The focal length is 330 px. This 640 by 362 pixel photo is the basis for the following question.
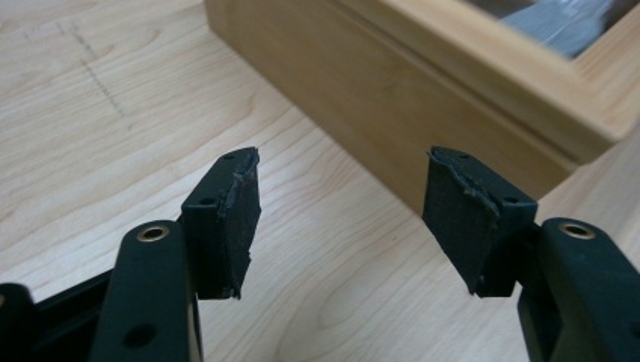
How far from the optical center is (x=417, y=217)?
0.547ft

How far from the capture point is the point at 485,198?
76mm

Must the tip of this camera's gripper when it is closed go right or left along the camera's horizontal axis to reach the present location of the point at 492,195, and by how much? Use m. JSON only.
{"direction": "right", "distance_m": 0.035}

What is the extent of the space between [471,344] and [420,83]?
0.109m

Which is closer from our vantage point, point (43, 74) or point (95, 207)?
point (95, 207)

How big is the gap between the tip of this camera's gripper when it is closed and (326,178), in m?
0.067

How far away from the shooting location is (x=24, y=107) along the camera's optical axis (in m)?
0.184

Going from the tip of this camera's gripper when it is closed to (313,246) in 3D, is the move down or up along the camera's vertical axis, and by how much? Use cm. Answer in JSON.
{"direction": "down", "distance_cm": 3.5}

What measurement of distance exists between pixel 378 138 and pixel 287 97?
7.3 cm

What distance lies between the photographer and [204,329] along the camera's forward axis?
130mm

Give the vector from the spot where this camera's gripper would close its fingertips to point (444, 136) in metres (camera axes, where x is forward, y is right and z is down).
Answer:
(0.018, 0.043, -0.013)

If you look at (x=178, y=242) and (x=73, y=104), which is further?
(x=73, y=104)

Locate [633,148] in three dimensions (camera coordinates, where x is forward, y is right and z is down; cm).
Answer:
(20.9, 20.1, -2.1)

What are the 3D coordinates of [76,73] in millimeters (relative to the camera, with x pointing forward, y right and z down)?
(202, -152, -67)

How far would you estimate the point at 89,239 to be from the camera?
0.479 ft

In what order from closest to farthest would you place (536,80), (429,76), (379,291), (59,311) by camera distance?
(59,311), (536,80), (429,76), (379,291)

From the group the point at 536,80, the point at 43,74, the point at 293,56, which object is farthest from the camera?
the point at 43,74

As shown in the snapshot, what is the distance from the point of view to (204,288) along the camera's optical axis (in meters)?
0.080

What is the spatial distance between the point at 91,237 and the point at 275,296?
0.287 feet

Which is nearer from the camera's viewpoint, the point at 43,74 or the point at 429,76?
the point at 429,76

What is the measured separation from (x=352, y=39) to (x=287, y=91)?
7.2 cm

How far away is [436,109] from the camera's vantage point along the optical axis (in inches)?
4.82

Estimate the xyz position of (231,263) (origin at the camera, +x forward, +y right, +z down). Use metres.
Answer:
(0.078, -0.021, 0.020)

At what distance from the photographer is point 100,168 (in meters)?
0.166

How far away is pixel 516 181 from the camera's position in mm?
112

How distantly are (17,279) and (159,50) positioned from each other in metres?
0.156

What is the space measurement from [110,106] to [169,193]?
0.074m
